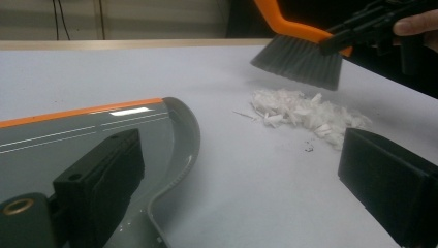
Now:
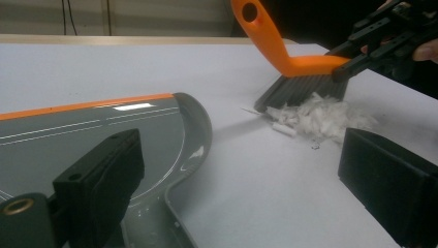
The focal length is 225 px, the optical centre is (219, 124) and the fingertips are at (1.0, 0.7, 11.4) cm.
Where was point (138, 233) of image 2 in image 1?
out of view
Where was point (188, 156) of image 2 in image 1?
[177, 163]
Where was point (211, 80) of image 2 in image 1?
[202, 83]
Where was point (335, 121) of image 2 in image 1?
[327, 121]
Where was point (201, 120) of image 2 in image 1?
[190, 124]
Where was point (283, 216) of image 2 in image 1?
[276, 222]
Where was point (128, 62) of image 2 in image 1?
[119, 67]
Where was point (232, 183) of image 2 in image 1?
[223, 189]
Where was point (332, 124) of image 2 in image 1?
[324, 125]
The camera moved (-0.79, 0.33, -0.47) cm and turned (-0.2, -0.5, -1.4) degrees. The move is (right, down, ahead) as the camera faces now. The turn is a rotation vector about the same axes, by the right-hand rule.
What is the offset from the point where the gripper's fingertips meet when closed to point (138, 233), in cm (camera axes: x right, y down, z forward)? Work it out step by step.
Same point in image 1: out of view, so can't triangulate
Depth by eye ≈ 13.1 cm
Right of the camera = (x − centre x) × depth ÷ focal length = (138 − 219) × 13.1 ÷ 225 = -4.7 cm
Down from the camera = (y − centre y) × depth ÷ focal length = (233 − 124) × 13.1 ÷ 225 = 6.3 cm
Offset = (right, down, depth) − fingertips = (-4.7, 6.3, 13.1) − (1.0, 0.7, 11.4) = (-5.7, 5.6, 1.7) cm
Between the fingers? no
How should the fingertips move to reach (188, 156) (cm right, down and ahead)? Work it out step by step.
Same point in image 1: (177, 163)
Lens distortion: small
With the camera's turn undone = (177, 163) rotated by (0.2, 0.5, 1.4) degrees = (178, 161)
Shift in x = 178 − 188 = -10 px
Pixels from centre = 178 − 219 = -41 px
Depth = (focal length × move right − pixels from centre × move ahead) ÷ shift = (225 × (-0.79) − (-41) × (-0.47)) ÷ (-10) = (-177.75 − 19.27) ÷ (-10) = -197.02 ÷ (-10) = 19.7 cm
Right of the camera = (x − centre x) × depth ÷ focal length = (188 − 219) × 19.7 ÷ 225 = -2.7 cm
Down from the camera = (y − centre y) × depth ÷ focal length = (156 − 124) × 19.7 ÷ 225 = 2.8 cm
Offset = (right, down, depth) − fingertips = (-2.7, 2.8, 19.7) − (1.0, 0.7, 11.4) = (-3.7, 2.1, 8.3) cm
Between the fingers? no
